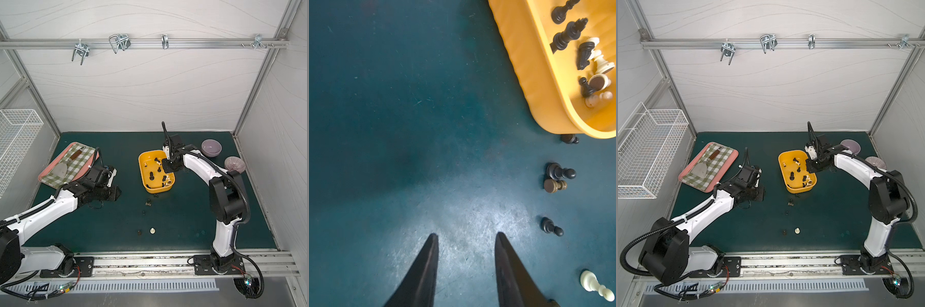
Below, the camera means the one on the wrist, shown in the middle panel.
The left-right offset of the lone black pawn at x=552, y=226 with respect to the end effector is 0.10 m right.
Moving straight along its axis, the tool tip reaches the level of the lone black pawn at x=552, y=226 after 0.08 m.
